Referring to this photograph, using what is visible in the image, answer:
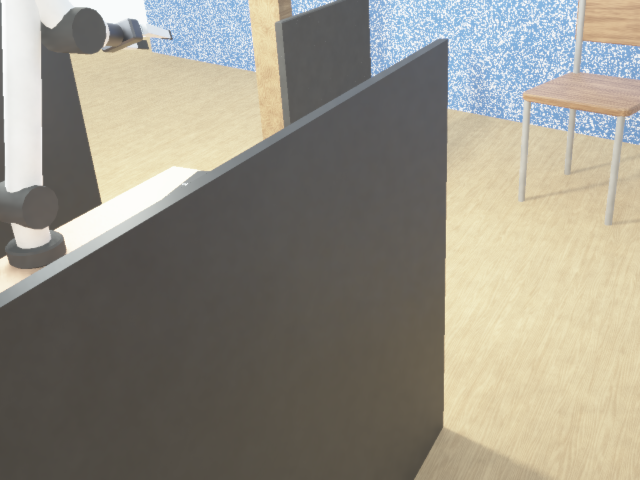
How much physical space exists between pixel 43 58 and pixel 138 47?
0.37 meters

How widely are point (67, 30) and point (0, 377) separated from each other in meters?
0.91

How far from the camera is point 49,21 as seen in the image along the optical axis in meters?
1.33

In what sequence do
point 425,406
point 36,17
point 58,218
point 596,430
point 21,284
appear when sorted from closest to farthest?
point 21,284 < point 36,17 < point 425,406 < point 596,430 < point 58,218

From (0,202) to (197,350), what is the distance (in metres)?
0.74

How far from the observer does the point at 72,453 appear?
67.4 centimetres

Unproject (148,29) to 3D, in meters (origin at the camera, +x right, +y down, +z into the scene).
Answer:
(-0.360, -0.442, 1.517)

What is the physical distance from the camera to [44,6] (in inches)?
51.77

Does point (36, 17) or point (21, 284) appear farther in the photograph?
point (36, 17)

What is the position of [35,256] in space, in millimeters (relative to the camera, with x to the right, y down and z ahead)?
(-547, 32, 1391)

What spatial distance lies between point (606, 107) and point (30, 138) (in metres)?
2.04

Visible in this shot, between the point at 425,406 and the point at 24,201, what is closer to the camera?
the point at 24,201

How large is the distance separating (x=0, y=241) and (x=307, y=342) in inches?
42.59

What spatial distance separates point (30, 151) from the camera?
1355 mm

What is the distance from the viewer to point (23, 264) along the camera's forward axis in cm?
139.5

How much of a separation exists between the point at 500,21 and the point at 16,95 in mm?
3080

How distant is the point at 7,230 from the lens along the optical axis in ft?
5.97

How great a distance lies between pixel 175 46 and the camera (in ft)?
20.19

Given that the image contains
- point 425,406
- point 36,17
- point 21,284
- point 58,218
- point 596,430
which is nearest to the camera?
point 21,284

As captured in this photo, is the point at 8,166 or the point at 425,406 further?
the point at 425,406

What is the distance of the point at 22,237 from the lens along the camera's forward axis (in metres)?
1.40

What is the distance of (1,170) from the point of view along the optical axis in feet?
5.83

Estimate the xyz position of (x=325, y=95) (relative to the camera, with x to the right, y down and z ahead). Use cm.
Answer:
(2.3, -60.1, 300.8)
